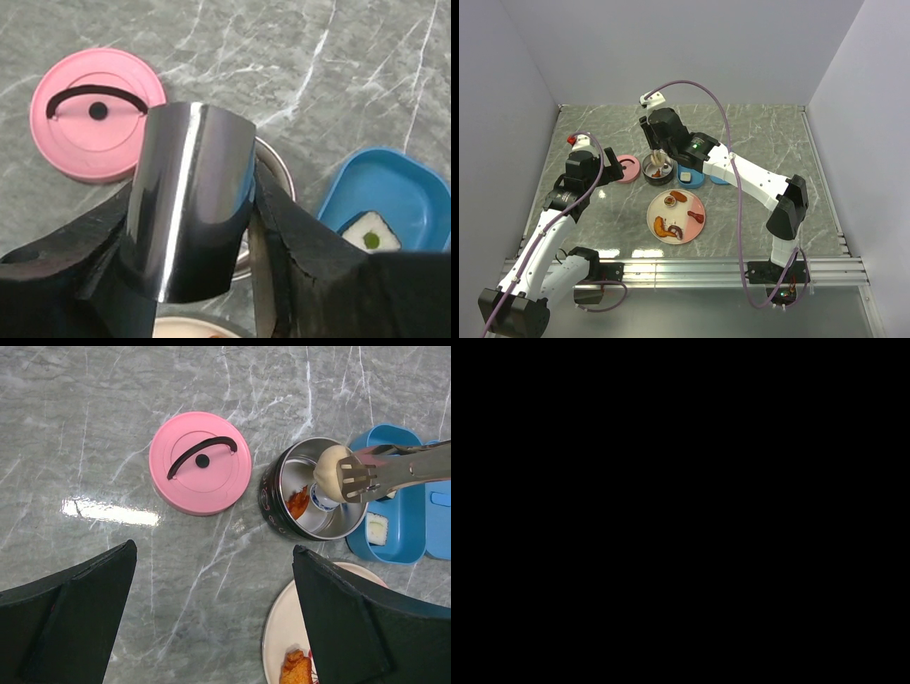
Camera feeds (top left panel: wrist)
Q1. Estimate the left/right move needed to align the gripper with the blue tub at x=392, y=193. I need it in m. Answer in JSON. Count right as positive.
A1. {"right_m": 0.156}

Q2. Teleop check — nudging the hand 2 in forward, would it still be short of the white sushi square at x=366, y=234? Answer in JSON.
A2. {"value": true}

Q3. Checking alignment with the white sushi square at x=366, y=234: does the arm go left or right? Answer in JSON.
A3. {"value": "right"}

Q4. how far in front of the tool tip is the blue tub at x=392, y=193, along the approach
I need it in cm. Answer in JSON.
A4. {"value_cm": 13.4}

